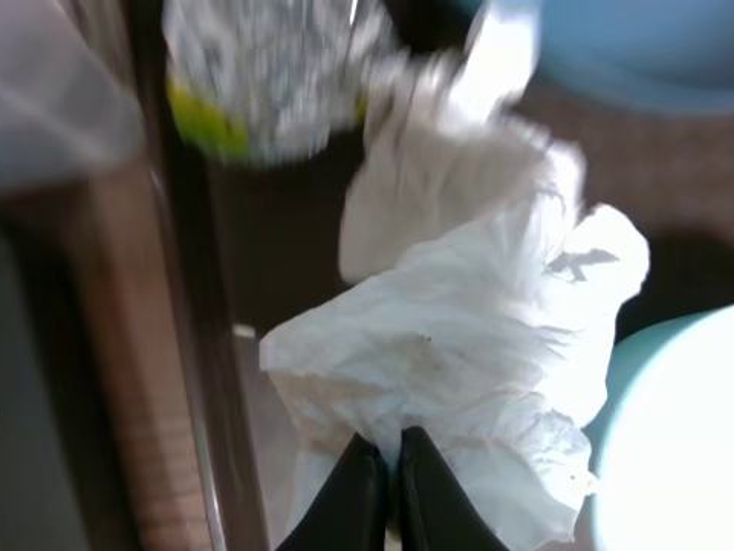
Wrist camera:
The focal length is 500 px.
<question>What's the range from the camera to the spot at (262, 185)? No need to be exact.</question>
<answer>roughly 18 cm</answer>
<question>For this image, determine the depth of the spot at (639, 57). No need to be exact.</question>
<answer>roughly 18 cm</answer>
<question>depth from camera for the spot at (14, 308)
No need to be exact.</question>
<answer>roughly 17 cm</answer>
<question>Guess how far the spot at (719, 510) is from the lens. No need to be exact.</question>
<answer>roughly 18 cm</answer>
